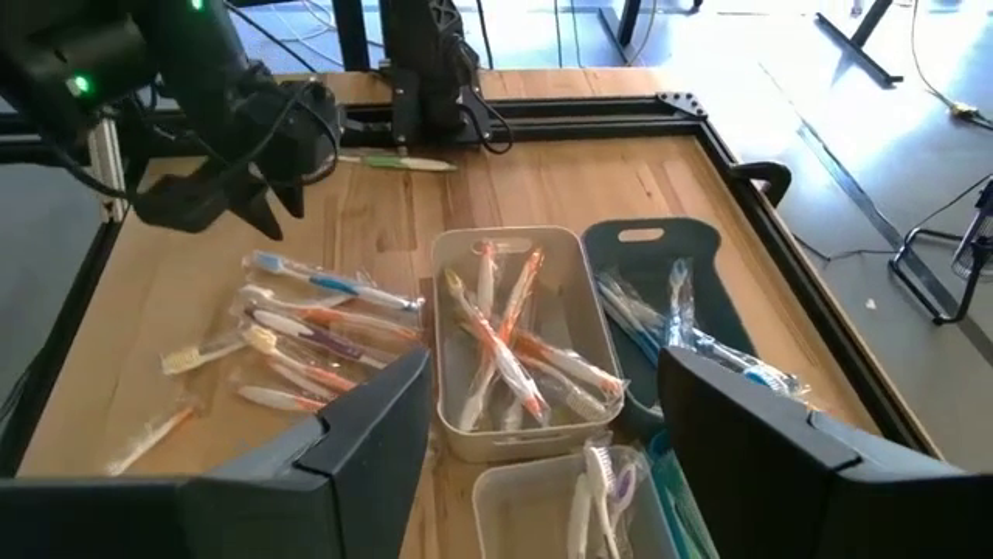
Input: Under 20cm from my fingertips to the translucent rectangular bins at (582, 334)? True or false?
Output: False
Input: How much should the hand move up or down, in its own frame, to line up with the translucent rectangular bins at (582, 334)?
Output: Down 14.8cm
